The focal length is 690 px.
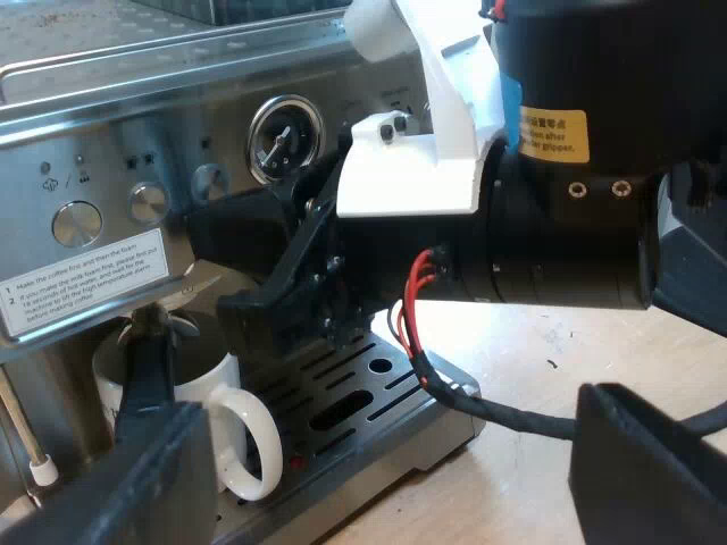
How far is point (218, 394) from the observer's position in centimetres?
39.0

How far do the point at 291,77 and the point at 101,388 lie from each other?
0.656ft

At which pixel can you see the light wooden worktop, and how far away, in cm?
[545, 488], 51.6 cm

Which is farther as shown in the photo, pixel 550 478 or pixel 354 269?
pixel 550 478

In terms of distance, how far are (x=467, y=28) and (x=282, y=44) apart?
117mm

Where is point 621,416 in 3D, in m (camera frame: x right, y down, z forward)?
(0.036, 0.018, 0.101)

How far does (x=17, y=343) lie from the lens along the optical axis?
0.272 meters

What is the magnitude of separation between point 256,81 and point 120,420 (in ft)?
0.511

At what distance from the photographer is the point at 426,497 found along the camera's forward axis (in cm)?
50.6

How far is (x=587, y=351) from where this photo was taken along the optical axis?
66.0 centimetres

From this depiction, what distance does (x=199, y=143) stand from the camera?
295 mm

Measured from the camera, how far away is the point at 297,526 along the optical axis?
1.402 ft

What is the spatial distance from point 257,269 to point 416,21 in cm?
11.6

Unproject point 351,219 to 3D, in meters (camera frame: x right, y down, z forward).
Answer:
(-0.007, -0.024, 0.233)

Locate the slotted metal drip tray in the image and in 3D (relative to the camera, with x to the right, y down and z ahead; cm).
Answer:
(352,392), at (-1.5, 7.7, 51.5)

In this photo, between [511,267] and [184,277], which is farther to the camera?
[184,277]

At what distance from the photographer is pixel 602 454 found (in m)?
0.107

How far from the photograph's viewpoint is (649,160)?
7.56 inches

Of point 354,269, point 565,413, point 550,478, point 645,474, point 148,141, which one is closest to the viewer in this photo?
point 645,474
